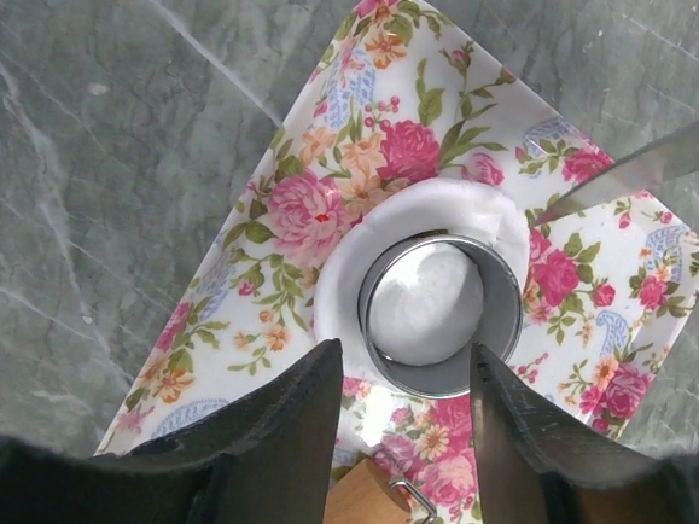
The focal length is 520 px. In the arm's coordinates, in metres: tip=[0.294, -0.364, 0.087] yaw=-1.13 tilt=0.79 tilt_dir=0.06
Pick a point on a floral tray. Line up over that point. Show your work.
Floral tray: pixel (412, 111)
Going straight down, the gripper lands at: (367, 321)
Offset right in the image ~ 0.025 m
Offset up in the image ~ 0.079 m
Image right, in the arm's axes = (cos(yaw), sin(yaw)) = (cos(-1.13), sin(-1.13)) = (0.427, -0.904)
Image up, in the arm's axes = (-sin(yaw), cos(yaw)) = (0.904, 0.427)
Move = offset right * image right + offset up * image up = 0.025 * (0.427, -0.904) + 0.079 * (0.904, 0.427) = (0.082, 0.011) m
Target = tip + move = (0.294, -0.364) + (0.082, 0.011) = (0.376, -0.353) m
Length of the move = sqrt(0.082**2 + 0.011**2) = 0.083 m
Lined up to begin with (within 0.02 m)? 0.083 >= 0.02, so no
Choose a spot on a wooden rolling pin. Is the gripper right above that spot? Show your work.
Wooden rolling pin: pixel (366, 506)
Going straight down, the gripper lands at: (367, 321)
Offset right in the image ~ 0.000 m
Offset up in the image ~ -0.075 m
Image right, in the arm's axes = (cos(yaw), sin(yaw)) = (cos(-1.13), sin(-1.13)) = (0.427, -0.904)
Image up, in the arm's axes = (-sin(yaw), cos(yaw)) = (0.904, 0.427)
Move = offset right * image right + offset up * image up = 0.000 * (0.427, -0.904) + (-0.075) * (0.904, 0.427) = (-0.068, -0.032) m
Target = tip + move = (0.294, -0.364) + (-0.068, -0.032) = (0.226, -0.396) m
Length of the move = sqrt((-0.068)**2 + (-0.032)**2) = 0.075 m
Lined up (within 0.02 m)? 0.075 >= 0.02, so no
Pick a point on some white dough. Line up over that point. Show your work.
White dough: pixel (426, 301)
Going straight down, the gripper lands at: (367, 321)
Offset right in the image ~ 0.028 m
Offset up in the image ~ 0.005 m
Image right, in the arm's axes = (cos(yaw), sin(yaw)) = (cos(-1.13), sin(-1.13)) = (0.427, -0.904)
Image up, in the arm's axes = (-sin(yaw), cos(yaw)) = (0.904, 0.427)
Move = offset right * image right + offset up * image up = 0.028 * (0.427, -0.904) + 0.005 * (0.904, 0.427) = (0.016, -0.023) m
Target = tip + move = (0.294, -0.364) + (0.016, -0.023) = (0.310, -0.387) m
Length of the move = sqrt(0.016**2 + (-0.023)**2) = 0.028 m
Lined up to begin with (within 0.02 m)? 0.028 >= 0.02, so no
